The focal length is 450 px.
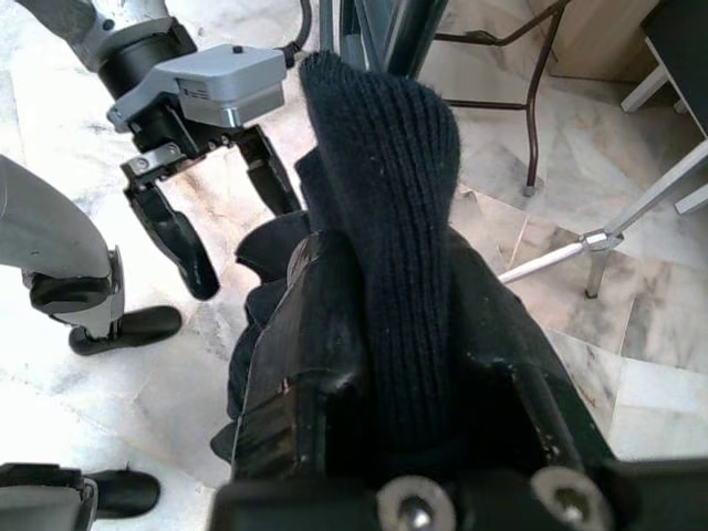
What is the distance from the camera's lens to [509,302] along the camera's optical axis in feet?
0.222

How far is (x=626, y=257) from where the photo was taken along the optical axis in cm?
115.9

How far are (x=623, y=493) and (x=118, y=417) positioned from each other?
2.863 feet

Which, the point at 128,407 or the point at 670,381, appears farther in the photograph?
the point at 670,381

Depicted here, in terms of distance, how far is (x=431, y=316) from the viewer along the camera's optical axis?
0.199ft

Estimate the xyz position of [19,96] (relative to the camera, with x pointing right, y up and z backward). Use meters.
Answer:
(-0.757, 0.367, -1.003)

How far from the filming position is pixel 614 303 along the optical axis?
1.086m

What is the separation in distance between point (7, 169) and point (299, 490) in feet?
1.288

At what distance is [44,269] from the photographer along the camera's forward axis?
16.74 inches

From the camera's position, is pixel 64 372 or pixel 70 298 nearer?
pixel 70 298

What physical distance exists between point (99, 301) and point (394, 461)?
1.757 ft

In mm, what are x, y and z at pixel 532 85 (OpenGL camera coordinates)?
(438, 429, -1098)

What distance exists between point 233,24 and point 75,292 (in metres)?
1.025

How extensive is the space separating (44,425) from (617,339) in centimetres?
118.3

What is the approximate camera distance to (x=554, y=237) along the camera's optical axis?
1120mm

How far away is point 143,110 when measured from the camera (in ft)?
0.748

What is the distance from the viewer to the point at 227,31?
47.94 inches

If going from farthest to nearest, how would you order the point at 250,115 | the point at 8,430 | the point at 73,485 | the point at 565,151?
the point at 565,151
the point at 8,430
the point at 73,485
the point at 250,115

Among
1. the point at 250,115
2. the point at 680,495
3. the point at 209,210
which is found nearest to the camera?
the point at 680,495

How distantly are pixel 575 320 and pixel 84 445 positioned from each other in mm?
1030

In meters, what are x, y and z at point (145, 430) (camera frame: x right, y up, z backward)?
(-0.362, -0.296, -0.766)

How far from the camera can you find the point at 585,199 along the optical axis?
120.5 cm

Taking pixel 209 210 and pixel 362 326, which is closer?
pixel 362 326
